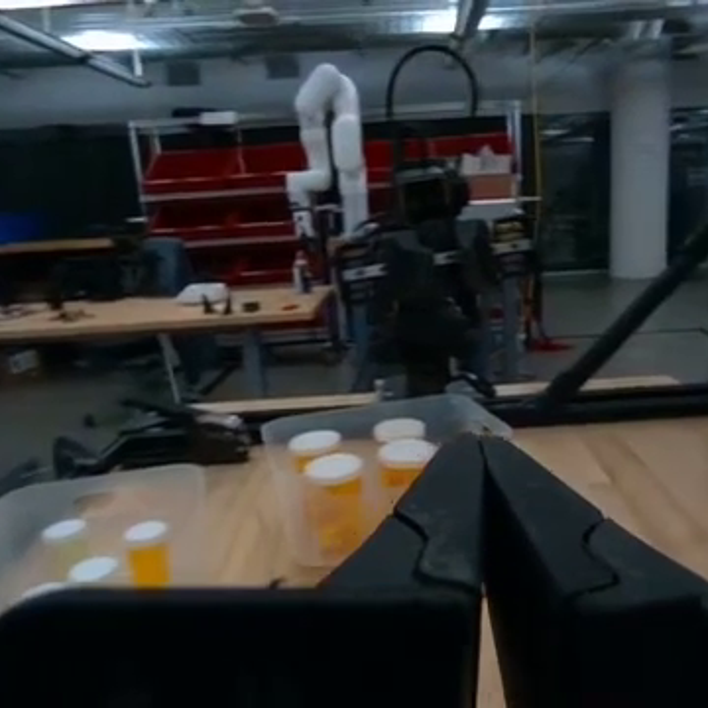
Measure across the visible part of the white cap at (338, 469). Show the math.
Real size ≈ 4.4 cm
Endpoints: (305, 469), (360, 469)
Apparent size = 360 - 305 = 55 px
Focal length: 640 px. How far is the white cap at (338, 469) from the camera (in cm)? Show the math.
Depth = focal length · real size / apparent size = 640 · 4.4 / 55 = 51.2 cm
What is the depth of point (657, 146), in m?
5.354
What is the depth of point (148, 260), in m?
3.179
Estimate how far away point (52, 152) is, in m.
4.377
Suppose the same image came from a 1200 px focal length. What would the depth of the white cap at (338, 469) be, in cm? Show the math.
Depth = focal length · real size / apparent size = 1200 · 4.4 / 55 = 96.0 cm
